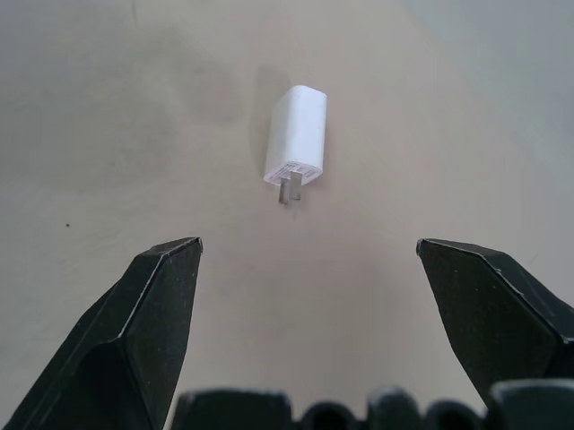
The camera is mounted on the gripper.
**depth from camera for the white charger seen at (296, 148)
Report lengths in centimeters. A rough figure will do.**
Somewhere near 19 cm.

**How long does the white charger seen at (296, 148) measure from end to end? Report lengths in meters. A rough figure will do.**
That's around 0.06 m.

